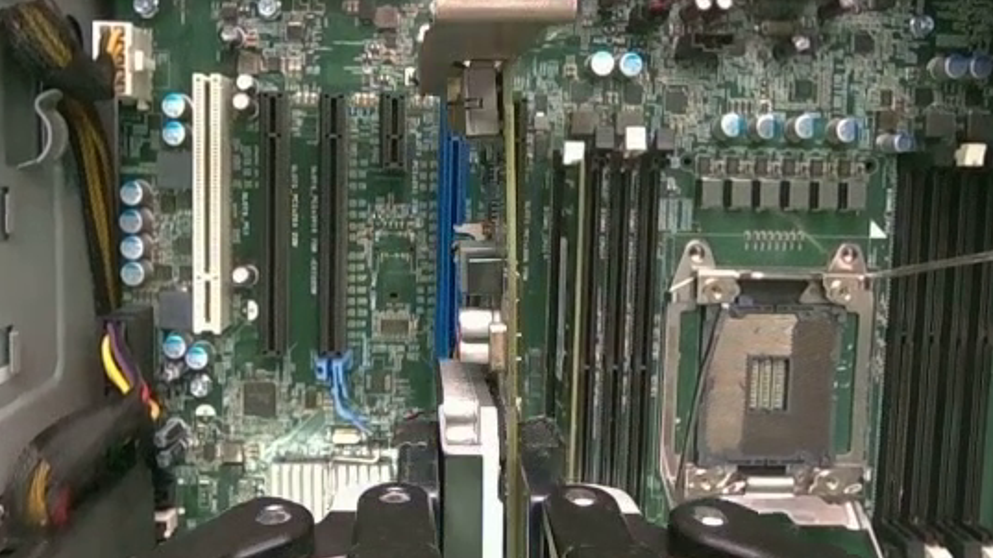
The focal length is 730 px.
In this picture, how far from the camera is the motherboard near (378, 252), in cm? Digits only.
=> 25.6
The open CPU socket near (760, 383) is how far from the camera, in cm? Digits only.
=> 26.3
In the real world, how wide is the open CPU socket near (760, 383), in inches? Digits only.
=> 3.0
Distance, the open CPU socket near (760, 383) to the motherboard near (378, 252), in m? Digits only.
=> 0.147
